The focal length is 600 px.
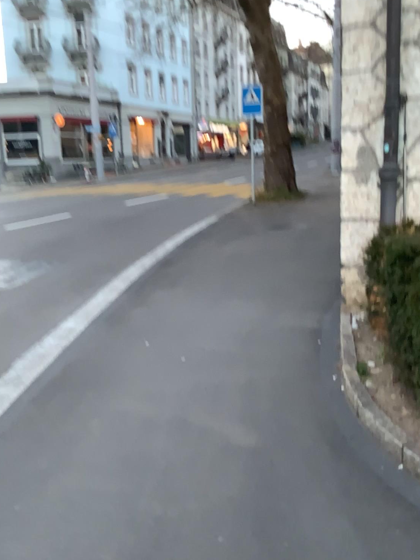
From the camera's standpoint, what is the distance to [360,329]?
158 inches

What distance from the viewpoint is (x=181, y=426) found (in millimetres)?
3195

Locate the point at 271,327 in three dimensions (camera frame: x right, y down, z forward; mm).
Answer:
(477, 361, 4613)

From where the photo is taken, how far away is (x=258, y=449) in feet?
9.51

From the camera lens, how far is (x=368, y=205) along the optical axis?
4484 mm

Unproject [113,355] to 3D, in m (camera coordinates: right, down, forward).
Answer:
(-0.69, 0.54, 4.29)

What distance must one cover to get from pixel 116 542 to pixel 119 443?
787 millimetres

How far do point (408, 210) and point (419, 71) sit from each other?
40.1 inches

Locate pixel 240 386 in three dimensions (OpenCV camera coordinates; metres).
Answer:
(0.19, 0.64, 3.63)

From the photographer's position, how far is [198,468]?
2.78 meters

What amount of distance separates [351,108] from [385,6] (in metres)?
0.74

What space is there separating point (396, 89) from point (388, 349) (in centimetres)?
202

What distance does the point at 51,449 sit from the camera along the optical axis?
3079 mm

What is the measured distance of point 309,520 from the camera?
2339 mm

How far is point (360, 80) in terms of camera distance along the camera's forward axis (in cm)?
443

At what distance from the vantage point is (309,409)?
3.28m
